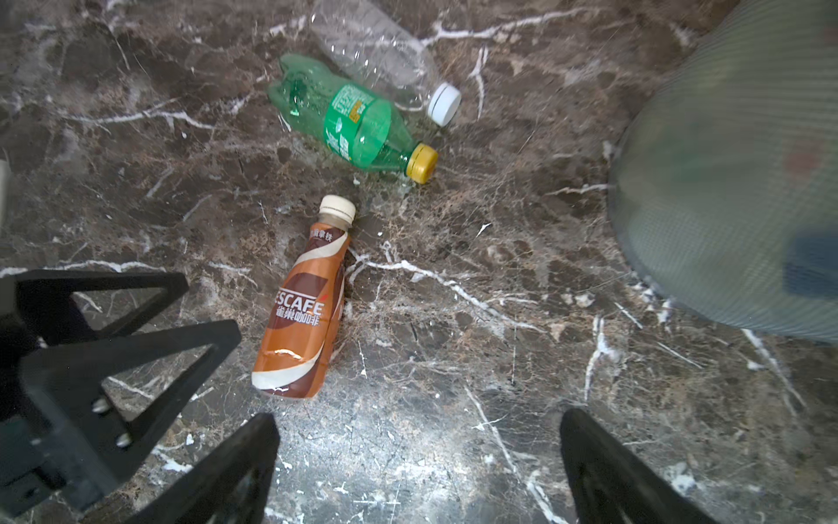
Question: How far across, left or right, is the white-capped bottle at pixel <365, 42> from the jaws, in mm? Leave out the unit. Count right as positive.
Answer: -45

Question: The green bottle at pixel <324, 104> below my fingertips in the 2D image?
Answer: no

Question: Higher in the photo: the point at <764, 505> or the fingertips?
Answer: the fingertips

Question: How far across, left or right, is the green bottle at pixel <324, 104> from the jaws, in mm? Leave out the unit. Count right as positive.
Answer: -76

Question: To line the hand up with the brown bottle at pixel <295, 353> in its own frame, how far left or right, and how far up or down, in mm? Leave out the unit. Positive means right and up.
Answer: (-95, -79)

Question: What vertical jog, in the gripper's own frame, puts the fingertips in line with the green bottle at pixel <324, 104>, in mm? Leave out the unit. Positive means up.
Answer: 86

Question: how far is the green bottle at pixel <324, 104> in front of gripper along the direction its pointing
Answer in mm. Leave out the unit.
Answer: 217

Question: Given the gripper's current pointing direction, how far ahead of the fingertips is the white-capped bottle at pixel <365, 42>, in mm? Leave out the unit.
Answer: 266

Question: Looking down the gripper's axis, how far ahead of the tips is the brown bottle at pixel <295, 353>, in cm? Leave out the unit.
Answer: 11.5

